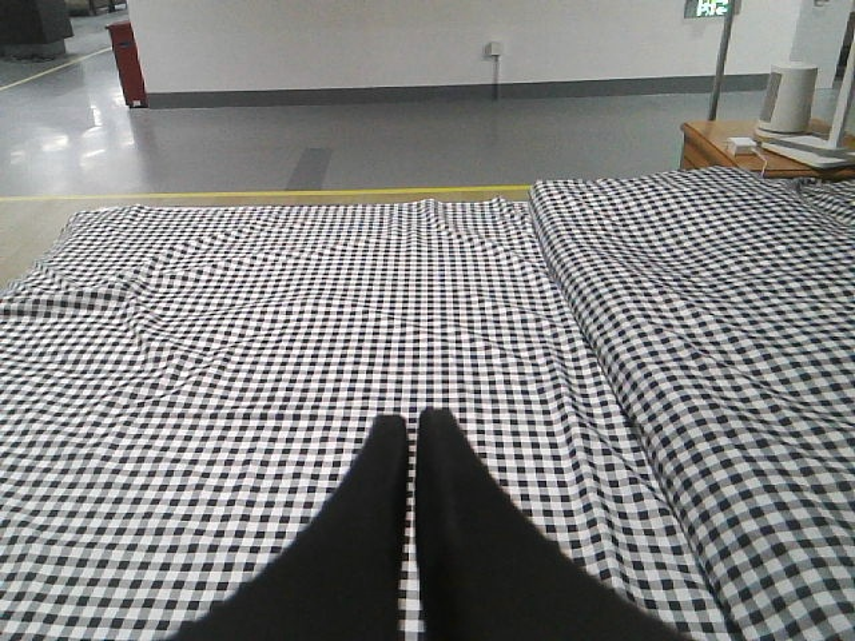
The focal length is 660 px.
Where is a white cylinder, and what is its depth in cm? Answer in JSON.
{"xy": [784, 114], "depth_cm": 180.3}
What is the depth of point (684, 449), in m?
0.673
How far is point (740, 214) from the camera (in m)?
1.143
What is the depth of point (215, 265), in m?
1.237
